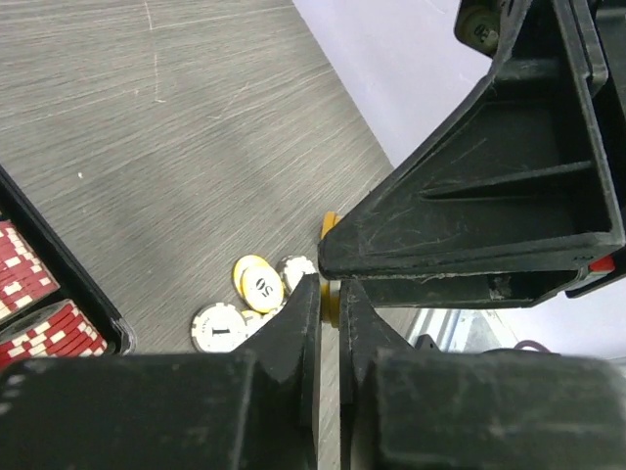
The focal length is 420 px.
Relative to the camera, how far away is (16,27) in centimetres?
27.5

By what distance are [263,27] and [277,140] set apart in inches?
5.70

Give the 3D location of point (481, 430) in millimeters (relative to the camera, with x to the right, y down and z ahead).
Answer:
(12, 14, 30)

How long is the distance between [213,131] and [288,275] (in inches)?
5.41

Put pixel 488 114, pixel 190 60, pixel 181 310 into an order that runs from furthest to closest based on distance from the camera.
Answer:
pixel 190 60, pixel 181 310, pixel 488 114

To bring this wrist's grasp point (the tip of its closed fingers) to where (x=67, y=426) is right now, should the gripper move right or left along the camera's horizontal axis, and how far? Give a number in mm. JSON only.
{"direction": "left", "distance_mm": 23}

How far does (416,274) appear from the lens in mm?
124

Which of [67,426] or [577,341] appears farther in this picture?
[577,341]

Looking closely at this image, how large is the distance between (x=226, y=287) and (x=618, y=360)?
1.954 ft

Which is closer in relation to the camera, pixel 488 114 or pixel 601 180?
pixel 601 180

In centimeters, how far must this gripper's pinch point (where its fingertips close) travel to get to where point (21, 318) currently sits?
13.8

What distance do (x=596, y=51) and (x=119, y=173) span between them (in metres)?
0.274

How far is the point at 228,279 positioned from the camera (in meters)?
0.322

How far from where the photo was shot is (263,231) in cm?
36.5

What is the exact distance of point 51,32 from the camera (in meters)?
0.290

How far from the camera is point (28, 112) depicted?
262mm

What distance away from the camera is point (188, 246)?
308 millimetres

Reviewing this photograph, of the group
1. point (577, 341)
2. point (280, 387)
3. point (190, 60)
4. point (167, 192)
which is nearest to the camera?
point (280, 387)

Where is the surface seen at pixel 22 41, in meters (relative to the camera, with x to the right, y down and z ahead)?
(-0.183, -0.122, 0.274)

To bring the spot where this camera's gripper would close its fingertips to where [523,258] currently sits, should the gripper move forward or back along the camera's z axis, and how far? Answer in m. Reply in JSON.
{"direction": "back", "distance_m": 0.039}

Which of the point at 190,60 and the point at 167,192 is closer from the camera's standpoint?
the point at 167,192

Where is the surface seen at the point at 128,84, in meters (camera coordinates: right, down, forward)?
(-0.136, -0.111, 0.319)

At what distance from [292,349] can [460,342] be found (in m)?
0.505

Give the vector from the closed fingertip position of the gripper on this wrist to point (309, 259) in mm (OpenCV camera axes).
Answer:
(-7, 4, 229)

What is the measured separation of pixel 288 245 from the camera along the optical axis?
38.0 cm

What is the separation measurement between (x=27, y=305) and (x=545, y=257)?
0.202m

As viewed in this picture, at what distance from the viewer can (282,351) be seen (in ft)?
0.270
